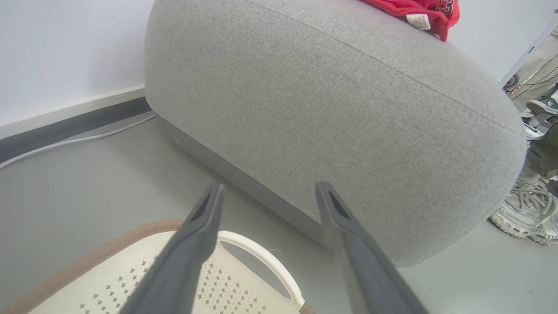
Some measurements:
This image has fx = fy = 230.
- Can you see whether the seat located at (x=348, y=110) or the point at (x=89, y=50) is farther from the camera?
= point at (x=89, y=50)
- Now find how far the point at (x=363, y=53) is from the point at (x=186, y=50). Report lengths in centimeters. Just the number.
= 23.6
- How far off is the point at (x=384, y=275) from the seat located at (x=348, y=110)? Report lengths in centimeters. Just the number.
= 22.0
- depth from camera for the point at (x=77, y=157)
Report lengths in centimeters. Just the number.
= 42.5
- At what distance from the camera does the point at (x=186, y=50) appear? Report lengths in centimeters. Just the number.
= 32.7
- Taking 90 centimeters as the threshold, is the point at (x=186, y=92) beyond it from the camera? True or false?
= false
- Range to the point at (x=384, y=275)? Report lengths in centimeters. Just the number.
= 5.9
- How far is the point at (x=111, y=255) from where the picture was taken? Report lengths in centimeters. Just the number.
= 19.6
